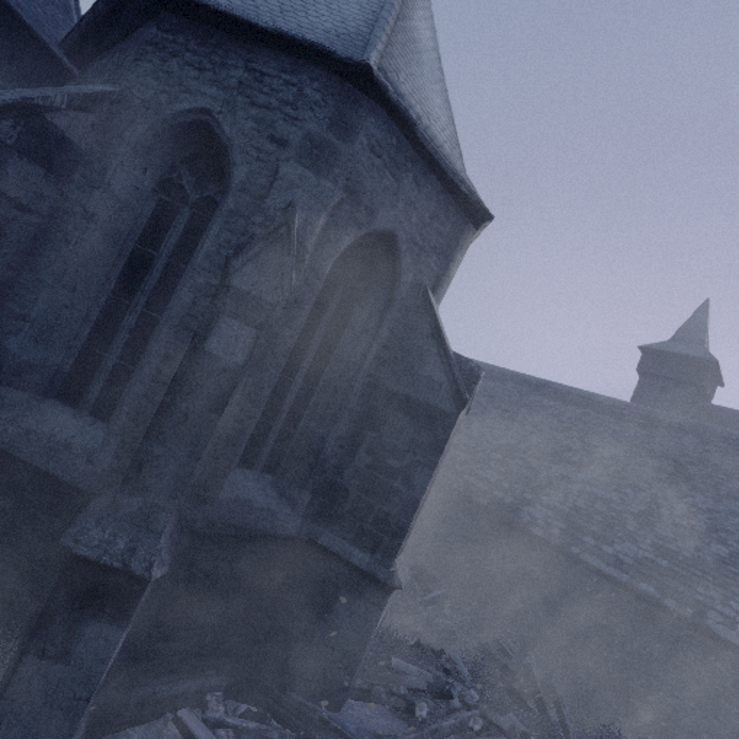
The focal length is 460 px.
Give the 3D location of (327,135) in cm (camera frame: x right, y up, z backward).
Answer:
(-47, 259, -510)

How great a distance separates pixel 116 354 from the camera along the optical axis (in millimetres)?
5363

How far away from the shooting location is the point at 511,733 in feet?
24.1

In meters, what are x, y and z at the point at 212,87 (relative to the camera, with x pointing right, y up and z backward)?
(-1.74, 3.13, -5.12)

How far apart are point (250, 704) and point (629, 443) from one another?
1627 cm

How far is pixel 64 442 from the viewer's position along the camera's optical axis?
489 centimetres

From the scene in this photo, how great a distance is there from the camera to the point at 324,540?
6328 millimetres

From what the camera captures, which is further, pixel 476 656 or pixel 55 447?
pixel 476 656

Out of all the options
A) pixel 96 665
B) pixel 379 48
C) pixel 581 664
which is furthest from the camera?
pixel 581 664

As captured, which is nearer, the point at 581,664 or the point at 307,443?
the point at 307,443

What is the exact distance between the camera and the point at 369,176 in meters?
5.48

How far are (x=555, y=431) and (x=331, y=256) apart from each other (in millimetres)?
16154

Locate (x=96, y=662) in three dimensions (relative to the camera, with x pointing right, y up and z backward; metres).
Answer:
(-2.15, -2.31, -3.70)

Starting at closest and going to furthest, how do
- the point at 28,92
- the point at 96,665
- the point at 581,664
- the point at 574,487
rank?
the point at 96,665 → the point at 28,92 → the point at 581,664 → the point at 574,487

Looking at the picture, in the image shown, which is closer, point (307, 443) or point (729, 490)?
point (307, 443)

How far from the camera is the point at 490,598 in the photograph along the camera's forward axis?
14.4 metres

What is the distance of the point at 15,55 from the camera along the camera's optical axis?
7342 millimetres

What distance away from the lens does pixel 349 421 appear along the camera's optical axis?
6503mm

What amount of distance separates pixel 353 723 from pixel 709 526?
12.7 metres

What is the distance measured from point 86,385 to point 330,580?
12.7 ft

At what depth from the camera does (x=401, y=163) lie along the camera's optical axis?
18.9ft

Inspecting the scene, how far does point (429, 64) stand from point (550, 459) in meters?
14.1

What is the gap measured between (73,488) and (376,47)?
6.03 metres
